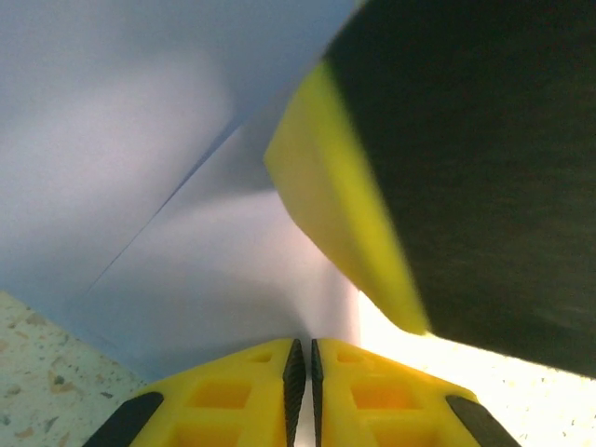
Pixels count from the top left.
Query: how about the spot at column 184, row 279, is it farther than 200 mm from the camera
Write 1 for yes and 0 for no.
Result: 0
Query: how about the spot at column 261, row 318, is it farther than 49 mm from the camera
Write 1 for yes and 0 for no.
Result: 1
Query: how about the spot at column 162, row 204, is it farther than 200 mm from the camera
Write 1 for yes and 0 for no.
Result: 0
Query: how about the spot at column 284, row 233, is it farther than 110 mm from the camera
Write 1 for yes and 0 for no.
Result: 0
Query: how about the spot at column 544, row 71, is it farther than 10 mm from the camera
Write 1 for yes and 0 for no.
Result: 1
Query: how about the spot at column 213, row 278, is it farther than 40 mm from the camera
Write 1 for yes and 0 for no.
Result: 1
